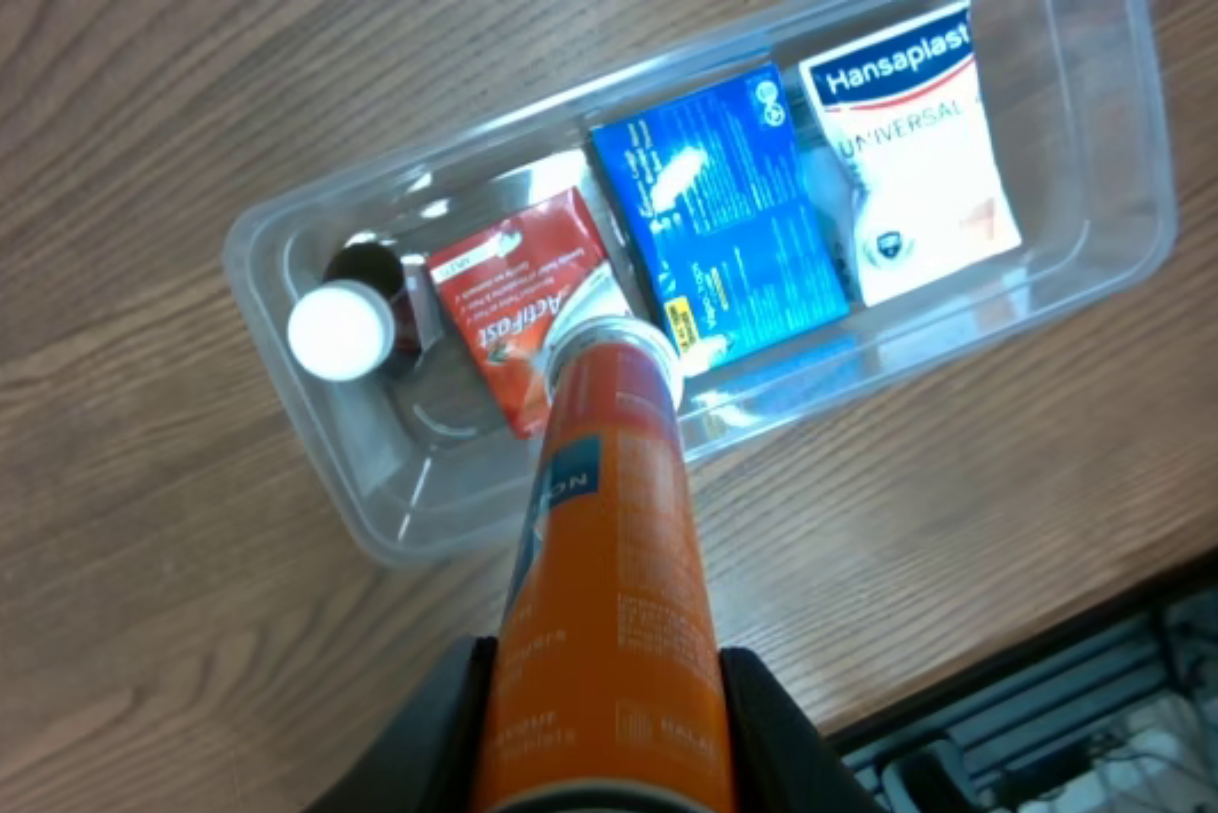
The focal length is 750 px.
Which side of the image centre has room free of the white cap at x=339, y=324, left or right?
Answer:
right
Swinging the camera left or right: which one points it more at the white cap at x=339, y=324?
Answer:
left
